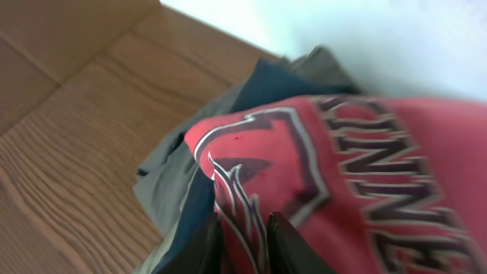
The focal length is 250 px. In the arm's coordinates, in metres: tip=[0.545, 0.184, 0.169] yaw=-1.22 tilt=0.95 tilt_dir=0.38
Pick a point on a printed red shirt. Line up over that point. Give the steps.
Printed red shirt: at (342, 175)
Where the gripper would land: (250, 253)
Offset right in the picture ≈ 0.052 m
Offset up in the picture ≈ 0.030 m
Picture right, in the arm's axes = (cos(yaw), sin(yaw)) = (cos(-1.22), sin(-1.22)) = (0.344, -0.939)
Picture up, in the arm's axes = (-sin(yaw), cos(yaw)) = (0.939, 0.344)
Move = offset right × picture right + offset up × picture up = 0.052 × (0.344, -0.939) + 0.030 × (0.939, 0.344) = (0.046, -0.039) m
Target = tip + move = (0.545, 0.184) + (0.046, -0.039) = (0.591, 0.145) m
Distance to move = √(0.046² + (-0.039)²) = 0.060 m
Lined up to begin with (within 0.02 m)? 0.060 ≥ 0.02, so no
